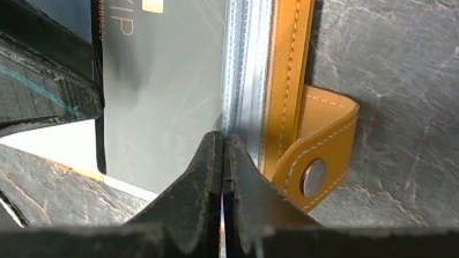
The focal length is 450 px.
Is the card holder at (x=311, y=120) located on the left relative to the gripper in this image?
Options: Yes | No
No

